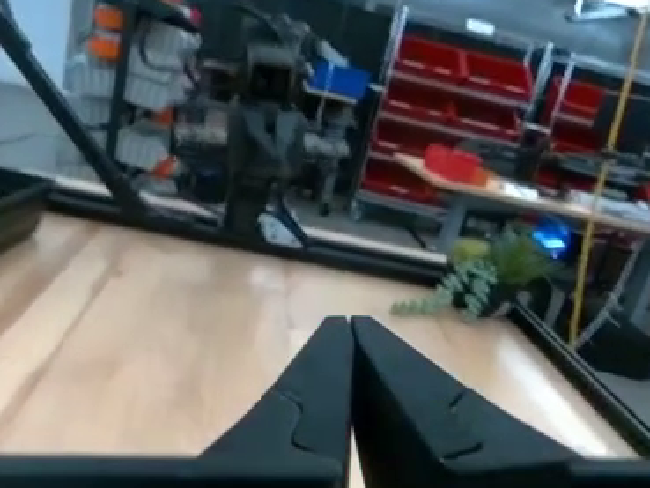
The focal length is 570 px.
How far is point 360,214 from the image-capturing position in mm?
4724

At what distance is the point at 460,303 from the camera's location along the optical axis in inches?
27.77

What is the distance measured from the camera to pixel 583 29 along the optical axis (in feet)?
15.310

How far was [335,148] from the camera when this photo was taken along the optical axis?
1.903ft

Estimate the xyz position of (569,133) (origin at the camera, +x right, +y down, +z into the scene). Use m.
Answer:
(1.913, -0.872, 4.556)

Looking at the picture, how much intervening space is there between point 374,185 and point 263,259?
410.8 centimetres

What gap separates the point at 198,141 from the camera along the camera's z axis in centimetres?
54.2

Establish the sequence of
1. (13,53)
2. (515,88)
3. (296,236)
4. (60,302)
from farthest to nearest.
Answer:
(515,88), (296,236), (13,53), (60,302)

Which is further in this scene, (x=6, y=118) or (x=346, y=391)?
(x=6, y=118)

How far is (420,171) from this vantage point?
2708 millimetres

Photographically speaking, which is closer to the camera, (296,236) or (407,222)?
(296,236)

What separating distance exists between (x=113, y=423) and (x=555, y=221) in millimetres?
4346

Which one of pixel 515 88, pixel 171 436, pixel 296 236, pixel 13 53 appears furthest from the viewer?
pixel 515 88

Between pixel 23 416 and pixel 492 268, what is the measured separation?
1.716 feet

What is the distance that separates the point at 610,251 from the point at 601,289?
0.767ft

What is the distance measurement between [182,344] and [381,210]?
435.7 cm

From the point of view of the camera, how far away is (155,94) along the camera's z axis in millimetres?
2802

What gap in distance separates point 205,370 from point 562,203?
2.605 m

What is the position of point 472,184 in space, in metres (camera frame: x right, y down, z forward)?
(0.670, -0.274, 2.634)

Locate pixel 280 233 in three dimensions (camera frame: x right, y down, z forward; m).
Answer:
(-0.061, -0.015, 0.775)

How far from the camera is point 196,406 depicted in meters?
0.402

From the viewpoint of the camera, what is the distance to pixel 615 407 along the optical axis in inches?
21.31
